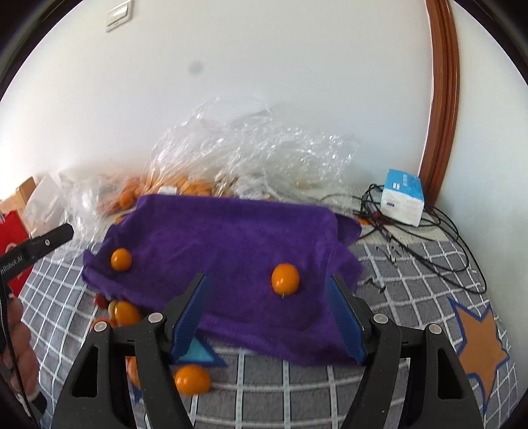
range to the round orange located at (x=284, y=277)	213 millimeters.
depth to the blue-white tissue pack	310 millimeters.
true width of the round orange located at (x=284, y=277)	31 millimeters.
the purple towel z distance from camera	293 millimeters.
